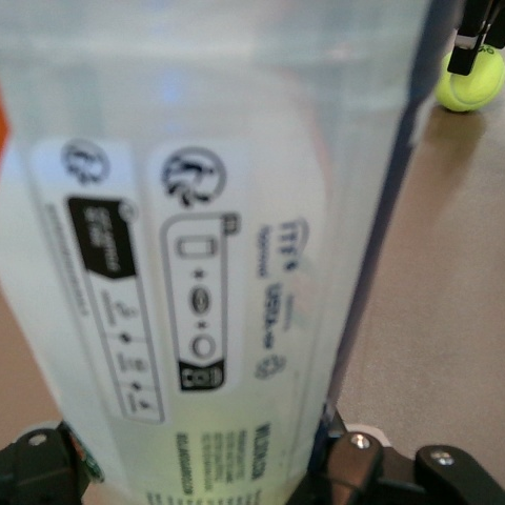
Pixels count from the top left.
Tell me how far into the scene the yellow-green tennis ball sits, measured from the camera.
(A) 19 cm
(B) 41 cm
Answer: B
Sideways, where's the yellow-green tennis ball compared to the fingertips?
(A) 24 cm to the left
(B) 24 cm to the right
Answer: B
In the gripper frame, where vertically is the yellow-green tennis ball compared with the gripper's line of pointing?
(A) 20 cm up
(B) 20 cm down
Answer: A
